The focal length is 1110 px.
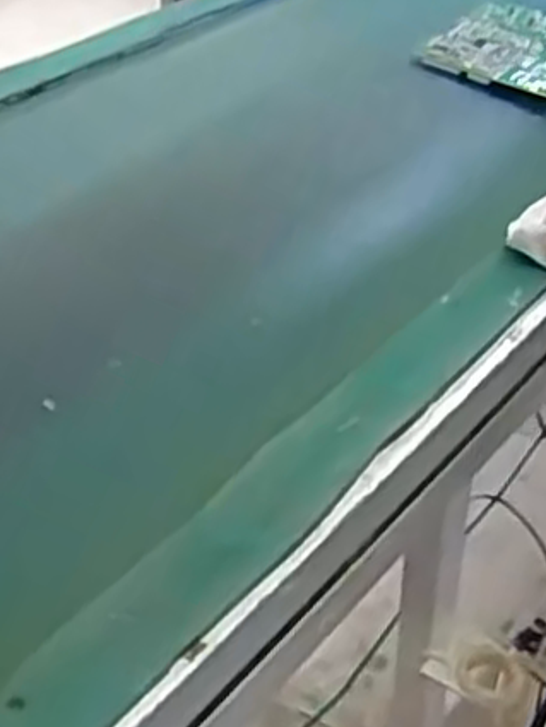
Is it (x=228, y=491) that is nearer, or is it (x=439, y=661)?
(x=228, y=491)

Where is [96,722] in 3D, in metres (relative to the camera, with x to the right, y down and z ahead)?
(-0.057, 0.118, 0.373)

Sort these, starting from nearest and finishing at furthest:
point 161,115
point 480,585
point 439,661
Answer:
point 439,661
point 161,115
point 480,585

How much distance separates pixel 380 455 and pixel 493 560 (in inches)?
34.91

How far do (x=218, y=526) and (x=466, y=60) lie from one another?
0.50m

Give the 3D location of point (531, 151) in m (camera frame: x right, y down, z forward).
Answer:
(0.180, -0.148, 0.756)

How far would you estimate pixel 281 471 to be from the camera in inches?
18.08

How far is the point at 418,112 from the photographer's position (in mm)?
774

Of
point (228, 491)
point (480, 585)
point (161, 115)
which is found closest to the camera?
point (228, 491)

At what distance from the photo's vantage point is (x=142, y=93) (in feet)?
2.50

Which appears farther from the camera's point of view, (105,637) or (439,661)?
(439,661)

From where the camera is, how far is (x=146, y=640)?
396mm

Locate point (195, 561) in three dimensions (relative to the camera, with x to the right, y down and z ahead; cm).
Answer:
(-2.9, 7.5, 42.8)

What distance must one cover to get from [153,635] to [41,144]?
0.43 metres

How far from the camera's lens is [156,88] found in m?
0.77

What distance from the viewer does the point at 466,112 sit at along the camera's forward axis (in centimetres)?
77.2

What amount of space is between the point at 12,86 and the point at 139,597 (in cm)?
50.0

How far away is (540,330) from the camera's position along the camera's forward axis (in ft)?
1.80

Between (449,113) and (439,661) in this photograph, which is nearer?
(439,661)

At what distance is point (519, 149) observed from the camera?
2.483ft

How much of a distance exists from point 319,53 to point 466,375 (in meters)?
0.39

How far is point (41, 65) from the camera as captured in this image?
823 millimetres

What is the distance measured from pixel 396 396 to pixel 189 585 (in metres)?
0.14
